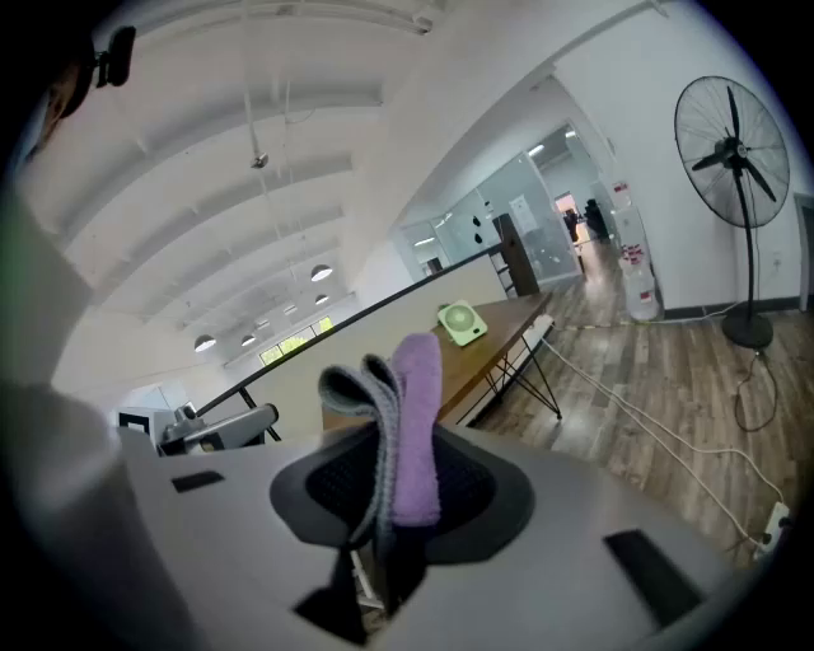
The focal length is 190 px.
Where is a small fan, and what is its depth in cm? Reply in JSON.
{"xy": [461, 322], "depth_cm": 69.6}
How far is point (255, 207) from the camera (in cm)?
245.6
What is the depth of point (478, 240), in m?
4.05
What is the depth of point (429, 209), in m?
4.06
